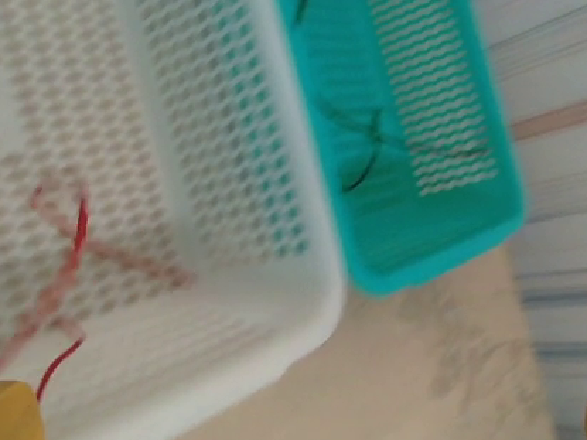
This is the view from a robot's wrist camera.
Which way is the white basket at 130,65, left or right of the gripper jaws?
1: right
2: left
2

